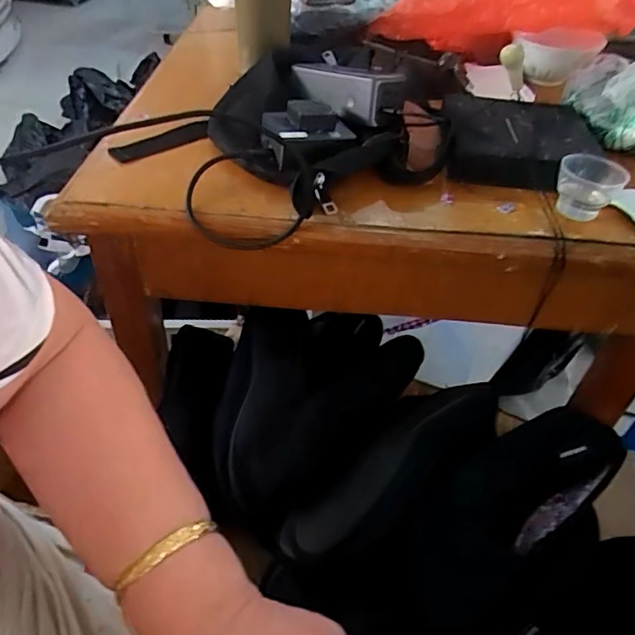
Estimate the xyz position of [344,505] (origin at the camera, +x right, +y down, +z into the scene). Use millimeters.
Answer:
(21, 144, 417)

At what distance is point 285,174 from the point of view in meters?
0.48

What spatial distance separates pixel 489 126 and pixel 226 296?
1.030 feet

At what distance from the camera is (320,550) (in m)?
0.41

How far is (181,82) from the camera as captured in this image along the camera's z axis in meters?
0.83

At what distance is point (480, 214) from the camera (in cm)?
47.5

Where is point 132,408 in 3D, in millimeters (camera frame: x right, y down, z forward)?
(-106, 52, 308)

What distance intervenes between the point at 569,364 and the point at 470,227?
69.0 centimetres

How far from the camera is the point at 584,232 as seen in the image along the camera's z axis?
0.47 m

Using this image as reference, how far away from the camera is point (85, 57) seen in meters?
1.92

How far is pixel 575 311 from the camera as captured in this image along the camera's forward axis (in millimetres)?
512

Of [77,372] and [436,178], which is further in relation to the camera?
[436,178]

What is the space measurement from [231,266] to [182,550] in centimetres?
25.7

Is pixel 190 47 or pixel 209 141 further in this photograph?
pixel 190 47

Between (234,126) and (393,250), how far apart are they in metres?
0.21

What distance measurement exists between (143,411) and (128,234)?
0.20 m

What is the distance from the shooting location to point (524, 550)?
0.47 metres

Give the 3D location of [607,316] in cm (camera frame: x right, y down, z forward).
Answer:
(28.4, -0.2, 52.1)

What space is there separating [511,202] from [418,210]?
0.298ft

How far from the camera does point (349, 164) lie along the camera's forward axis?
1.554 ft

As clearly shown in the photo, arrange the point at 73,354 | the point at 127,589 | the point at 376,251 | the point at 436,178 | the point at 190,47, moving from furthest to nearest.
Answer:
the point at 190,47 > the point at 436,178 > the point at 376,251 > the point at 73,354 > the point at 127,589

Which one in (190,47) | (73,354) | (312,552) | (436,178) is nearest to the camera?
(73,354)

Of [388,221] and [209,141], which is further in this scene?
[209,141]
